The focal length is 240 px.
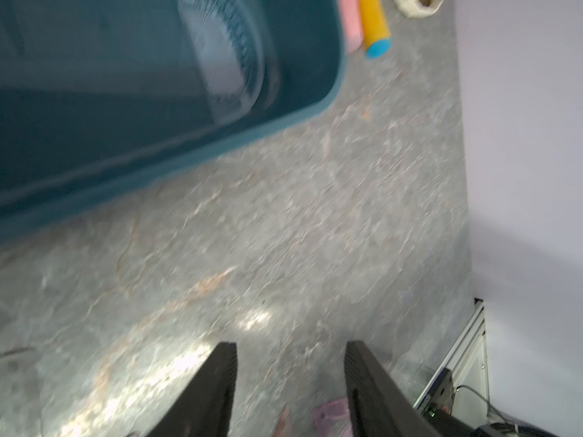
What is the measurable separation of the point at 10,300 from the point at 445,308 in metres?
0.532

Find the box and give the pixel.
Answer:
(266,128)

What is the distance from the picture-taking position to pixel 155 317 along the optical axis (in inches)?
6.10

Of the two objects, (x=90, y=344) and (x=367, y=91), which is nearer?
(x=90, y=344)

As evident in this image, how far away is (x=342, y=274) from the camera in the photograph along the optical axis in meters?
0.266

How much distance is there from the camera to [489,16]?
404 millimetres

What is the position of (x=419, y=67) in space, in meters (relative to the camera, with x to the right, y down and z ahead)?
(0.184, -0.204, 0.356)

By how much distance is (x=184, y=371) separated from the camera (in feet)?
0.549

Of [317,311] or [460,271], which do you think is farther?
[460,271]

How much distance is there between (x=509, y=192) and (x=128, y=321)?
0.590m

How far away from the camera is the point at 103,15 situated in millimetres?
129

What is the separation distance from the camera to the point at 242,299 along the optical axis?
19.3 cm

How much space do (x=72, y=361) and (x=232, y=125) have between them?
161mm

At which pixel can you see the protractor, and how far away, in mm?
[227, 56], 172 mm

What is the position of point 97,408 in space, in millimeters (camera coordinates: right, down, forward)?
(-111, 101, 138)

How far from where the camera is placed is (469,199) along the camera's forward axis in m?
0.501

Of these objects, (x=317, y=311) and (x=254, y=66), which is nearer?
(x=254, y=66)

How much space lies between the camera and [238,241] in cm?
18.9

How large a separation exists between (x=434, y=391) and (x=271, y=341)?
13.73 inches
